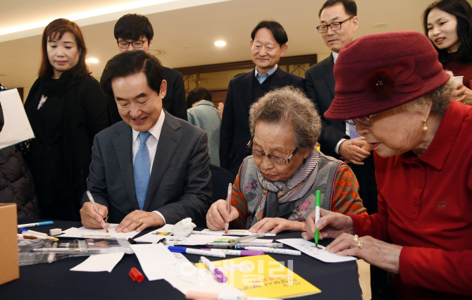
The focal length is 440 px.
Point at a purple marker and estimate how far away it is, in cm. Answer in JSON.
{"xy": [237, 252], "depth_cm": 92.9}
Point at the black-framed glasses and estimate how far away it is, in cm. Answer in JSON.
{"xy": [270, 155], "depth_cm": 128.0}
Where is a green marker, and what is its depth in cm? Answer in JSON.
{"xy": [317, 215], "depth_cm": 104.7}
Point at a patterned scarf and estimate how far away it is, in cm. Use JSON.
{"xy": [286, 190], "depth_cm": 132.4}
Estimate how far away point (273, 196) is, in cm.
131.4
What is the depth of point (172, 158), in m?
1.455
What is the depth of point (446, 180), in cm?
95.8
